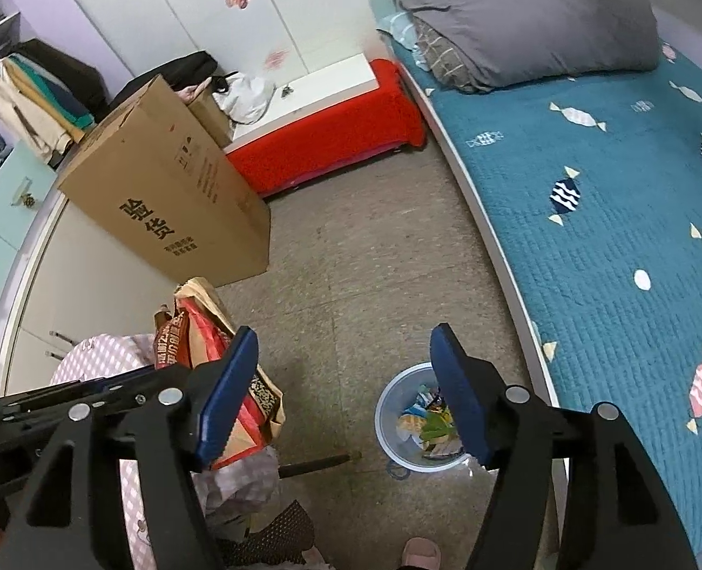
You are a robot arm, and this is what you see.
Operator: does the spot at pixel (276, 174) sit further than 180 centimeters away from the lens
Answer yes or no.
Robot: No
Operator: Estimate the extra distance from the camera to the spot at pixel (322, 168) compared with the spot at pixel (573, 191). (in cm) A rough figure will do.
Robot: Around 80 centimeters deeper.
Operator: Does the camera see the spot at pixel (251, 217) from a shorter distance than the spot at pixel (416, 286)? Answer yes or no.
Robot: No
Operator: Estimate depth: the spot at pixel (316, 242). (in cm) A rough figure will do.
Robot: Roughly 134 centimeters from the viewpoint.
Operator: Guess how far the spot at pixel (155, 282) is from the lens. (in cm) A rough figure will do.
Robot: Depth: 128 centimeters.
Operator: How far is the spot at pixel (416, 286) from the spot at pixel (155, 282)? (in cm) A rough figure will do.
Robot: ~108 centimeters
